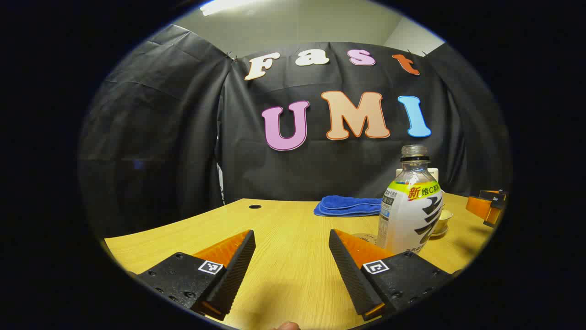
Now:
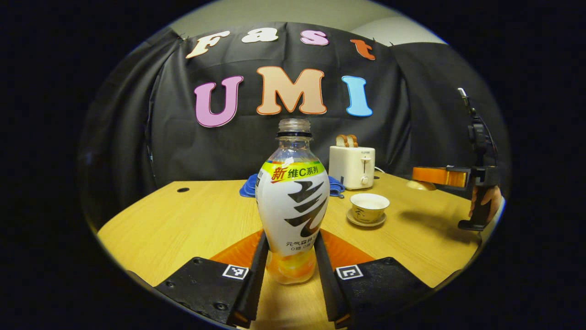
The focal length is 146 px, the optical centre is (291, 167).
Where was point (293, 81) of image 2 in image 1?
[356, 106]
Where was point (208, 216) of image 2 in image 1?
[286, 231]
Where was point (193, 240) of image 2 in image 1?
[275, 251]
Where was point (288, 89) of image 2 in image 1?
[353, 114]
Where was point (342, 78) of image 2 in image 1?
[398, 98]
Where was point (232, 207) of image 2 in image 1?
[309, 224]
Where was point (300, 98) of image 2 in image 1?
[365, 122]
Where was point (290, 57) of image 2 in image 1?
[347, 81]
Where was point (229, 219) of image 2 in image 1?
[309, 235]
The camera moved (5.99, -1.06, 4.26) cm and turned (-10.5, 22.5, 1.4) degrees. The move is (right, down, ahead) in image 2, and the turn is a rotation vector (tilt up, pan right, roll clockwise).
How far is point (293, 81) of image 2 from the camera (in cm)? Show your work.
Match in image 1: (356, 106)
Lens distortion: too large to triangulate
Depth by eye: about 66.4 cm
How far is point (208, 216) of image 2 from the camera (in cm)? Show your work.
Match in image 1: (286, 231)
Lens distortion: too large to triangulate
Depth by eye: about 30.8 cm
